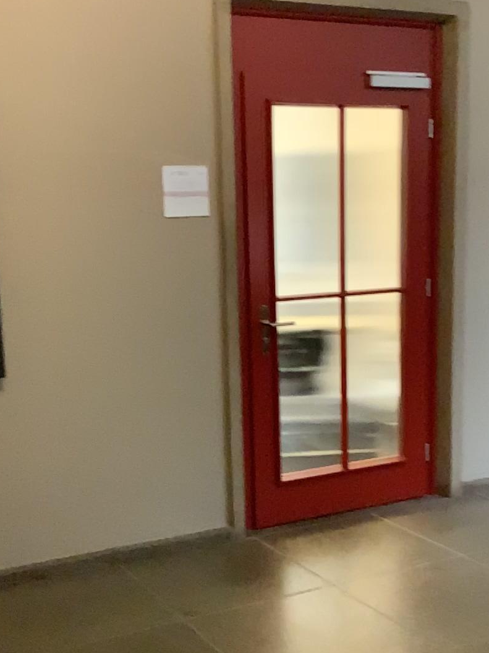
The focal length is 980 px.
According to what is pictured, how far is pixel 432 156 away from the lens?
494 centimetres

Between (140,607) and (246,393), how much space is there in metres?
1.16

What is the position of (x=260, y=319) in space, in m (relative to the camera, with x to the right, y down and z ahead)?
(0.07, -0.03, 4.52)

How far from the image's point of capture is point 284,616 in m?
3.65

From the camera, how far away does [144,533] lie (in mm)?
4347

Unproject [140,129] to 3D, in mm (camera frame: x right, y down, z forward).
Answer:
(-437, -823, 4177)

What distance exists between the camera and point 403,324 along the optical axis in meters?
4.95

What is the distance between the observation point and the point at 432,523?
15.4 ft

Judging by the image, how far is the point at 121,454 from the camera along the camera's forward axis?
14.0ft

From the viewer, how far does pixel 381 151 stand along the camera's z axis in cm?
484

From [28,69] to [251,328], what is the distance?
4.78 ft

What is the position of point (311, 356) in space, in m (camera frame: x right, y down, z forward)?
(0.33, 0.15, 4.77)

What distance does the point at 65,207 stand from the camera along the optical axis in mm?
4055

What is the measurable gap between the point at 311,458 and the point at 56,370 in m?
1.45

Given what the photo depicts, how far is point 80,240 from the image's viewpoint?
4.09m
